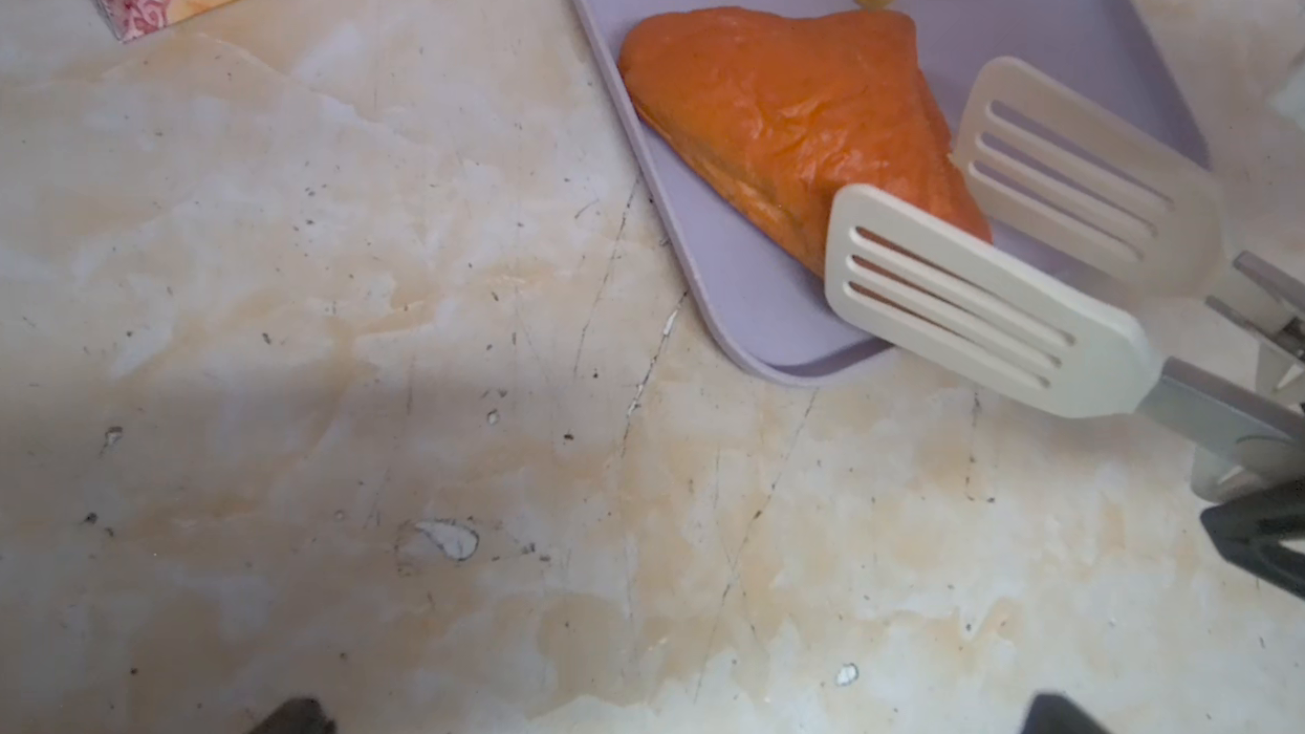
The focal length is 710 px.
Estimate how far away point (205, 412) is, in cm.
18.1
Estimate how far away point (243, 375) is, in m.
0.186
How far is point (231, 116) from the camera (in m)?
0.202
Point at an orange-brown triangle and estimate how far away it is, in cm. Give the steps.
Pixel: (786, 116)
Edge pixels: (776, 15), (825, 245)
Apparent size = √((825 - 776)² + (245 - 15)²) = 235 px
Real size ≈ 7.1 cm
Depth = focal length × real size / apparent size = 710 × 7.1 / 235 = 21.5 cm
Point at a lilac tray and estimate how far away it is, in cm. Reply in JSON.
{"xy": [1069, 1], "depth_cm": 33.5}
